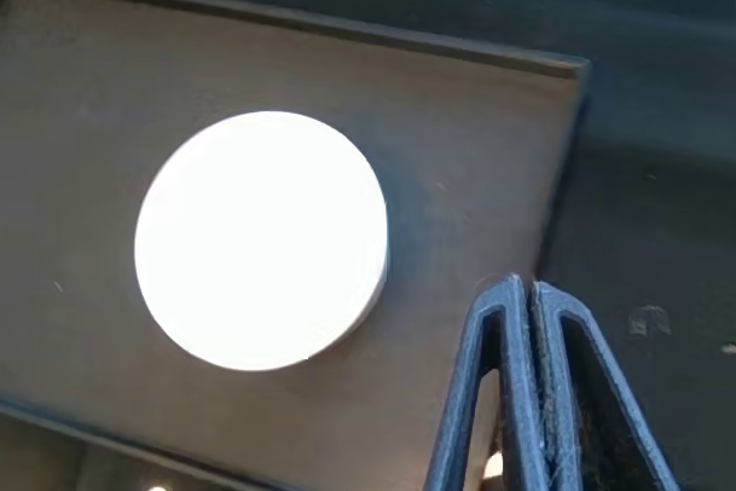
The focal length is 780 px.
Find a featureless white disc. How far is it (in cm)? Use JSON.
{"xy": [260, 240], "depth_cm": 38.1}
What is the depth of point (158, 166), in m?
0.437
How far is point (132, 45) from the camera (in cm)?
45.1
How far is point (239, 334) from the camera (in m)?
0.370
